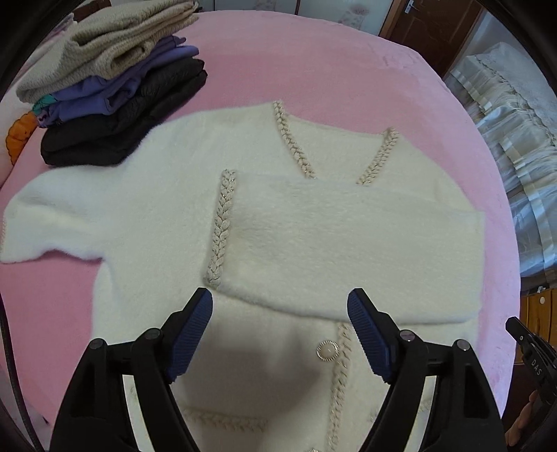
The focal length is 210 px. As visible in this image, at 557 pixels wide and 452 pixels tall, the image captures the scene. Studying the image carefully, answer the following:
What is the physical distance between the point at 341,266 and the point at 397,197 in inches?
5.67

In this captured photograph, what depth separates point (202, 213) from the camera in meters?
0.245

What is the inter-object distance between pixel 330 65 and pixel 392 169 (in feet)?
1.270

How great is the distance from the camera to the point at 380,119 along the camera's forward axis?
35.2 centimetres

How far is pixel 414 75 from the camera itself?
19.93 inches

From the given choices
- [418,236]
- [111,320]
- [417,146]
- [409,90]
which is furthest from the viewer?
[409,90]

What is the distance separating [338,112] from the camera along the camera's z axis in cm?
34.3

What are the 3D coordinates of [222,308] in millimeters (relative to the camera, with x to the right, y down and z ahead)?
(-58, 78, 211)

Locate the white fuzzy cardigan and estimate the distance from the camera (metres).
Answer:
[167,215], 0.239 metres

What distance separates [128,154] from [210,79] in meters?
0.262

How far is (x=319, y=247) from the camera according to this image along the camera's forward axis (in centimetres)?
24.4

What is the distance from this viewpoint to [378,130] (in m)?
0.333

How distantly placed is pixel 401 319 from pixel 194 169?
0.335 meters

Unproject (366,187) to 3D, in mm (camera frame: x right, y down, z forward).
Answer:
(124, -67, 278)

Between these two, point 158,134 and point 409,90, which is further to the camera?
point 409,90

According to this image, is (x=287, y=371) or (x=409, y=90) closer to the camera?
(x=287, y=371)

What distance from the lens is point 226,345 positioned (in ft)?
0.649

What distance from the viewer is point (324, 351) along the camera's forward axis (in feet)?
0.667
